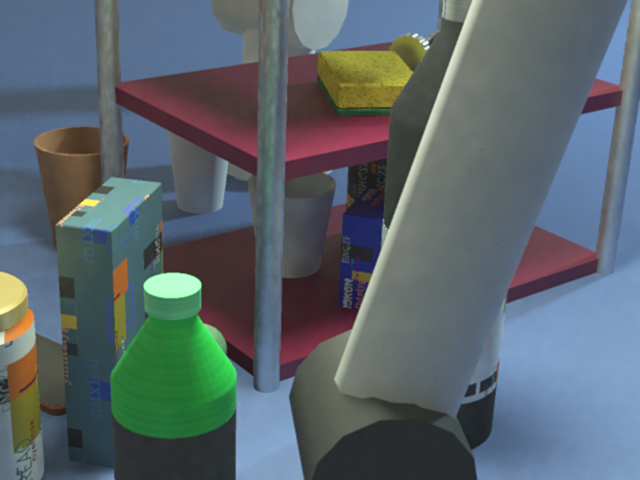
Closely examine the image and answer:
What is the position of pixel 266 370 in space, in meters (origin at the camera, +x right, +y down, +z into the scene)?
(-0.040, 0.097, 0.858)

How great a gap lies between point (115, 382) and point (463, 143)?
0.845ft

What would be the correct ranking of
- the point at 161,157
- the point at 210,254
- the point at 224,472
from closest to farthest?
the point at 224,472 < the point at 210,254 < the point at 161,157

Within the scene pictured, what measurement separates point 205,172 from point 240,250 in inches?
5.17

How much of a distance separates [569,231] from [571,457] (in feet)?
1.38

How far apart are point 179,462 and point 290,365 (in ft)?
0.90

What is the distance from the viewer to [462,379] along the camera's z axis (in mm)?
504

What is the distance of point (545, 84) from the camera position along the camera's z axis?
0.45m

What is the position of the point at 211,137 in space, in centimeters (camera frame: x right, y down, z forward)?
(-8.1, -7.7, 86.1)

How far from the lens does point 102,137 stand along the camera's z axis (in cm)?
98.8

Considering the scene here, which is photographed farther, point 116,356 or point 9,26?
point 9,26

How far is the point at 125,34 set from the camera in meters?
1.90

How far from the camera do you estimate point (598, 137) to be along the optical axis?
1.48m

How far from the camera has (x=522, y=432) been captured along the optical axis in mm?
828

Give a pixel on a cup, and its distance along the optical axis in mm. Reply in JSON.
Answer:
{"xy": [197, 176], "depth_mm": 1169}

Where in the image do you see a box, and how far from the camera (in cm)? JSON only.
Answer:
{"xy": [103, 301], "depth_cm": 72.0}

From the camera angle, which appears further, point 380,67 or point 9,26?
point 9,26

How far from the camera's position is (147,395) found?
604mm

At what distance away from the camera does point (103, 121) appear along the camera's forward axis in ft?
3.22
